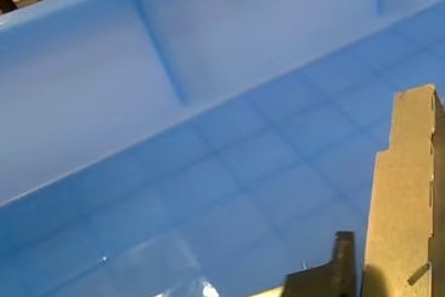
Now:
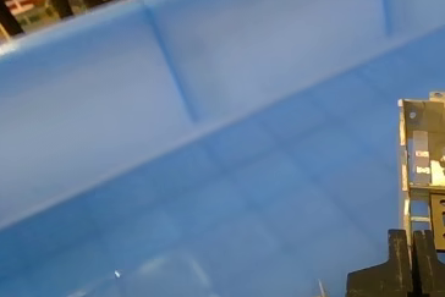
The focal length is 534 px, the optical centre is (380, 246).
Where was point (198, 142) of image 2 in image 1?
[188, 124]
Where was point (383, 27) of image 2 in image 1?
[375, 6]
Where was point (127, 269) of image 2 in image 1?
[115, 252]
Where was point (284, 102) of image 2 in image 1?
[275, 83]
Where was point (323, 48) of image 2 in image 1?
[314, 27]
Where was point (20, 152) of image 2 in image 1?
[5, 135]
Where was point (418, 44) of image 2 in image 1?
[411, 23]
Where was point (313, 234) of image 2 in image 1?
[304, 215]
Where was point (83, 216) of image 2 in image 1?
[71, 201]
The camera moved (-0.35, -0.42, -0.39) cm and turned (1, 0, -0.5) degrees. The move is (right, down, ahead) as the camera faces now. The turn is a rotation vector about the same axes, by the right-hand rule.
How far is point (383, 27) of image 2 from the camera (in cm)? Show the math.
Match in image 1: (375, 6)
Lens distortion: small
With the camera's turn undone = (375, 6) rotated by (-1, 0, 0.5) degrees = (377, 17)
Shift in y = 17 - 27 = -10 px
Pixels from centre = 17 - 246 = -229 px
Depth = (focal length * move down - pixels from centre * move ahead) / shift = (534 * (-0.42) - (-229) * (-0.39)) / (-10) = (-224.28 - 89.31) / (-10) = -313.59 / (-10) = 31.4 cm
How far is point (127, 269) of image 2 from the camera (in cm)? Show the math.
Match in image 1: (115, 252)
Lens distortion: small
With the camera's turn undone = (115, 252) rotated by (-1, 0, 0.5) degrees = (115, 259)
Shift in x = 115 - 127 = -12 px
Pixels from centre = 115 - 380 = -265 px
Depth = (focal length * move right - pixels from centre * move ahead) / shift = (534 * (-0.35) - (-265) * (-0.39)) / (-12) = (-186.9 - 103.35) / (-12) = -290.25 / (-12) = 24.2 cm
